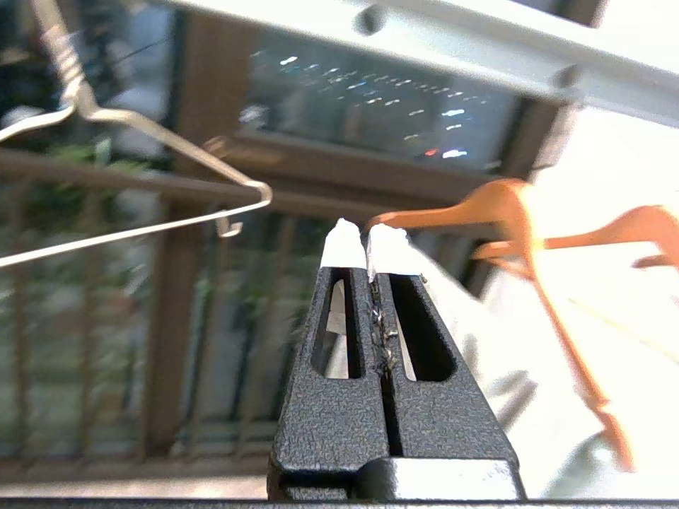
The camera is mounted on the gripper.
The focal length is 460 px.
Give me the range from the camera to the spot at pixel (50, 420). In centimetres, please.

about 107.8 centimetres

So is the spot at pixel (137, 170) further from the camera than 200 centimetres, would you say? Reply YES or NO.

NO

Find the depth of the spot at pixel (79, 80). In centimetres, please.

about 72.6 centimetres

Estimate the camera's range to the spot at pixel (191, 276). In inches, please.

about 37.7 inches

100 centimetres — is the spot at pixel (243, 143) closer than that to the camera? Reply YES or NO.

YES

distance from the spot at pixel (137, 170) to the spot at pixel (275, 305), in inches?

about 16.7 inches

